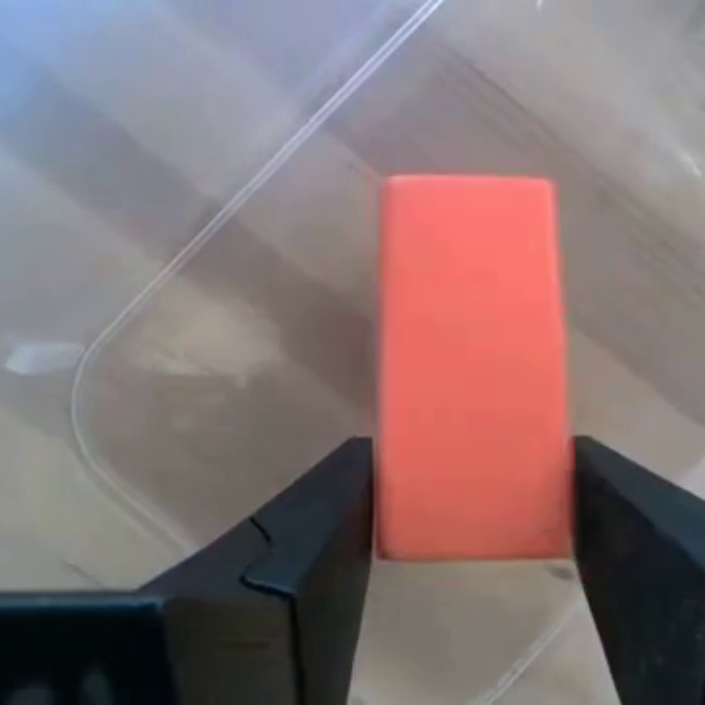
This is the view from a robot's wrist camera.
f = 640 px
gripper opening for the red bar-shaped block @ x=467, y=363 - 3 cm
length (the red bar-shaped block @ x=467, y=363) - 6 cm
